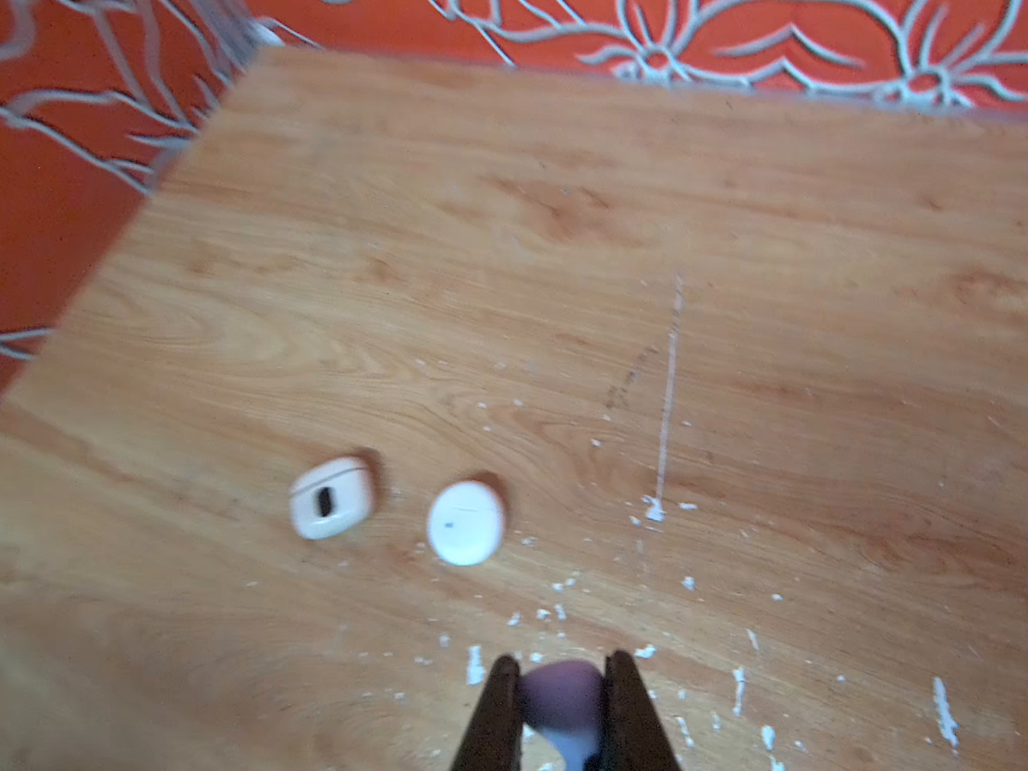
<question>need width of the white case at (465,522)</question>
<answer>5.0cm.</answer>
<question>From the camera, how far is the cream case at (330,498)?</question>
<answer>34.1cm.</answer>
<question>I need the actual distance from the white case at (465,522) to the cream case at (330,498), not the on-screen one.</question>
<answer>9.5cm.</answer>
<question>What's the z-distance of the white case at (465,522) from the camera?</question>
<answer>32.3cm.</answer>
